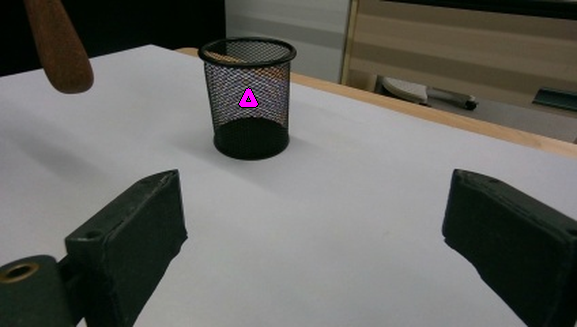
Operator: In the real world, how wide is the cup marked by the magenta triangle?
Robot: around 76 mm
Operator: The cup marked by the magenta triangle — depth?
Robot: around 262 mm
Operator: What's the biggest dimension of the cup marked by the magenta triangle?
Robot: around 129 mm
